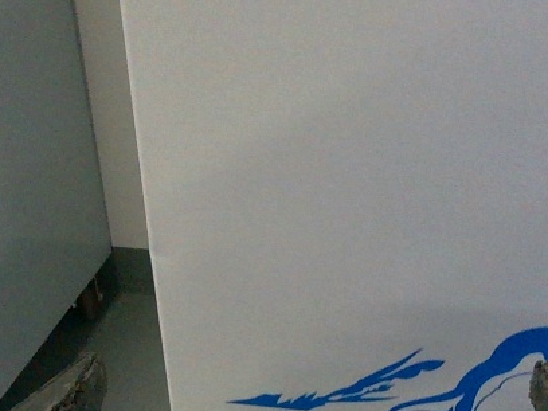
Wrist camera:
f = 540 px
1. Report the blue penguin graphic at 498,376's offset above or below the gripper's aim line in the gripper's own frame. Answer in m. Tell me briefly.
Move 0.115m down.
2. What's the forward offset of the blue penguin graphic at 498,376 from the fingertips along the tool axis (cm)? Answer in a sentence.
Measured along the approach axis, the fingertips are short of the blue penguin graphic at 498,376 by 12.8cm.
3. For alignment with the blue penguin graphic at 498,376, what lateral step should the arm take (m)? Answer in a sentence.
Centering the tool tip on the blue penguin graphic at 498,376 calls for a sideways translation of 0.107m to the right.
